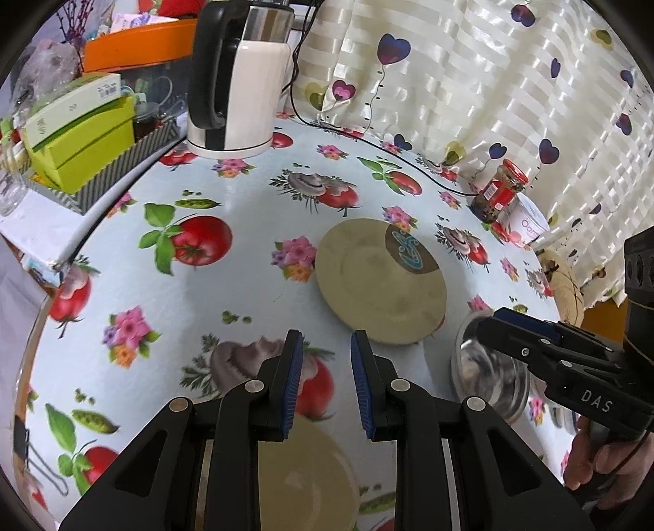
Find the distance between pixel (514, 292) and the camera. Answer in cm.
33.7
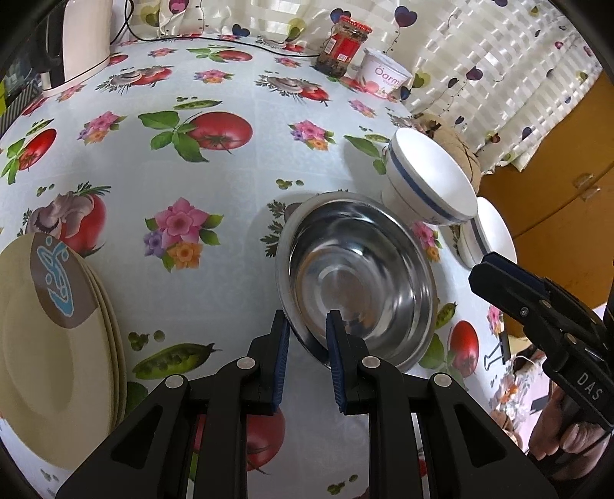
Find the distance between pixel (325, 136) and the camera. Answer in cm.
25.2
